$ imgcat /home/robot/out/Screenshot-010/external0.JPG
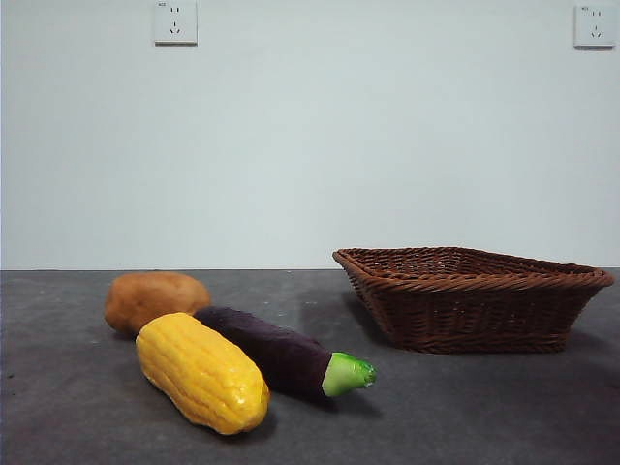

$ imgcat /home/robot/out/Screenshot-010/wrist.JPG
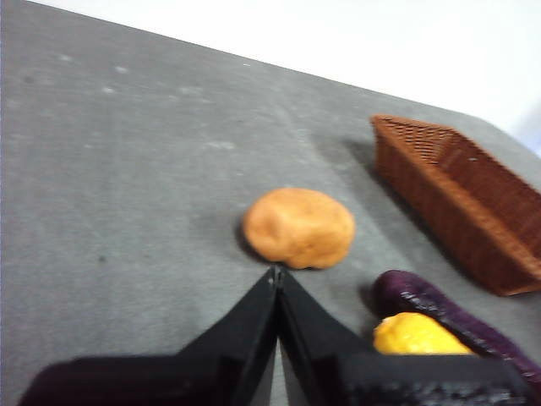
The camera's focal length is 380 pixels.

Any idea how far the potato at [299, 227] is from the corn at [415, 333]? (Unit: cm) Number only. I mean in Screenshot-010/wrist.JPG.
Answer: 10.1
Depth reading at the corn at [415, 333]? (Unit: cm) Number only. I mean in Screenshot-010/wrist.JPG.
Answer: 24.6
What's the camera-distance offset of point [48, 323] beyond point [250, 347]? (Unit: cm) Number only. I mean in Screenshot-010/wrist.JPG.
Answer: 12.4
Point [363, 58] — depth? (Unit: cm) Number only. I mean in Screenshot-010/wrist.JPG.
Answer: 80.2
